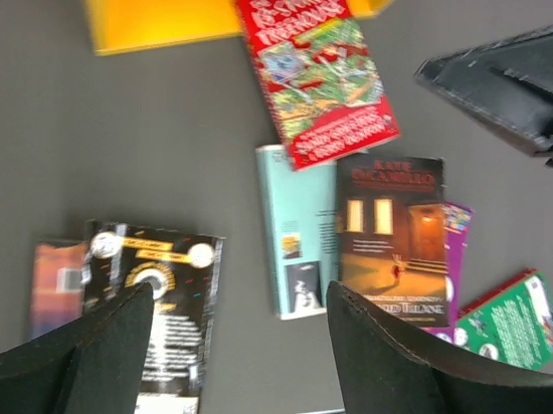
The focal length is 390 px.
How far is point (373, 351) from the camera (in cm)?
9.6
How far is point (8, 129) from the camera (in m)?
0.39
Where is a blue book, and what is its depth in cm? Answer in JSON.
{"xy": [299, 198], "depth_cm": 44.9}
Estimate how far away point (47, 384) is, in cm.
7.1
